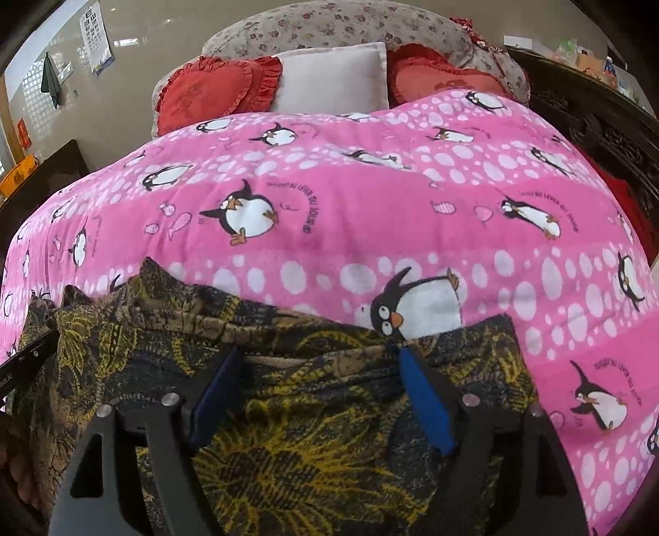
Does pixel (380, 381) or pixel (505, 173) sit farther from the camera? pixel (505, 173)
How far apart are pixel (445, 277) and pixel (222, 315) in real space, point to point in m? 0.111
distance from camera to pixel (531, 304) in m? 0.103
Looking at this photo, what's the depth of pixel (292, 270) in m? 0.114
What's the distance from my viewpoint to pixel (351, 181) in m? 0.143
Let me check the distance from pixel (380, 381) to pixel (292, 270). I need it in m. 0.062
How far away does pixel (222, 315) sit from the point where this was shot in m? 0.111
So how far away from us is pixel (445, 277) in this picture in m? 0.117
